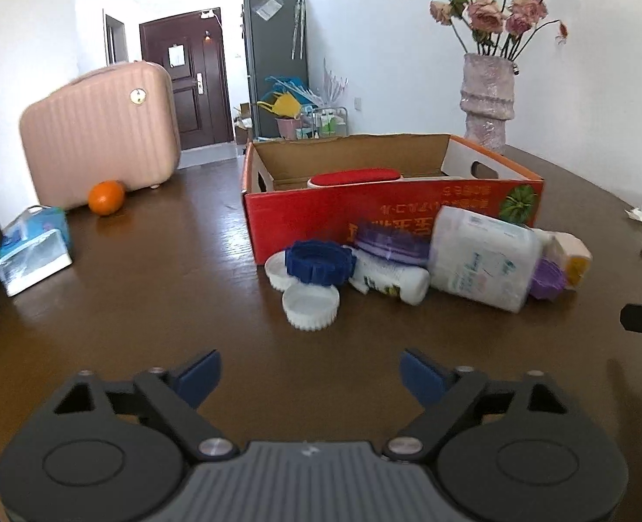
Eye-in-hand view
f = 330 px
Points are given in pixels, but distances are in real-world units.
Measured point to point, the spot at (364, 72) and the spot at (494, 86) are 135 cm apart.
Depth-wise, the spot at (364, 72) exceeds the spot at (494, 86) by 112 cm.
The spot at (149, 187) has a depth from the camera of 54 cm.
From the lens, the spot at (368, 298) is about 26 cm away.
From the lens, the spot at (534, 58) is about 61 cm away.
Taking depth into account, the spot at (462, 102) and the spot at (368, 298) are 64 cm apart.
